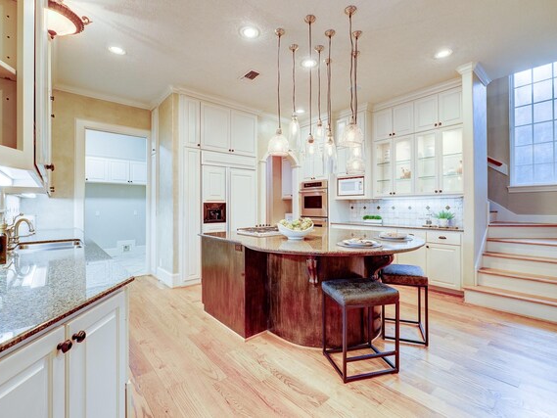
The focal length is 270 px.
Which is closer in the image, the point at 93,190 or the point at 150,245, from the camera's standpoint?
the point at 150,245

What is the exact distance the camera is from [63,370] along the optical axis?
90cm

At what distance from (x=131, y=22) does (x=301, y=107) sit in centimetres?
275

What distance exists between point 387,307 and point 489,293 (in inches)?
45.3

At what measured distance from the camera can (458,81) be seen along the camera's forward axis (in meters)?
3.47

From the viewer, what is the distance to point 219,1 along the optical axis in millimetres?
2204

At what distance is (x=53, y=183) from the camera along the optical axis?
146 inches

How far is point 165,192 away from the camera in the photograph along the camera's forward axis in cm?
405

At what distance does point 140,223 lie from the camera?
6.94 m

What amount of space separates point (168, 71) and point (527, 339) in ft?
15.2

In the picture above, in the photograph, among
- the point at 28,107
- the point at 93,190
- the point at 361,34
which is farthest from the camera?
the point at 93,190

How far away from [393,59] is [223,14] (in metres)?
1.92

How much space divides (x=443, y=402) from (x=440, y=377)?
0.26 m

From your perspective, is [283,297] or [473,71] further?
[473,71]

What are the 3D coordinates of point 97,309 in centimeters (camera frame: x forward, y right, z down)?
(108, -71, 40)

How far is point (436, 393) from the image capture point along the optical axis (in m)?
1.64

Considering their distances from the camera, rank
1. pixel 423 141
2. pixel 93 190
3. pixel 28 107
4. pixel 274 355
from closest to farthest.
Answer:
1. pixel 28 107
2. pixel 274 355
3. pixel 423 141
4. pixel 93 190

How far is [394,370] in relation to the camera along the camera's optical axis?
185 cm

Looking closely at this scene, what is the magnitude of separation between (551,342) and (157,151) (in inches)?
201

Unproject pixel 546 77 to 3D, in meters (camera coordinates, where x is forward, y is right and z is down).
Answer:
(4.17, 4.20, -2.05)

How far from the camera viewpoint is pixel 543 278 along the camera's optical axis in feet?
9.60

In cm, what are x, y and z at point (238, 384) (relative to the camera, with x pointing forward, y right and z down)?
(177, -26, 114)

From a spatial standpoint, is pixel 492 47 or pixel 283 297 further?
pixel 492 47
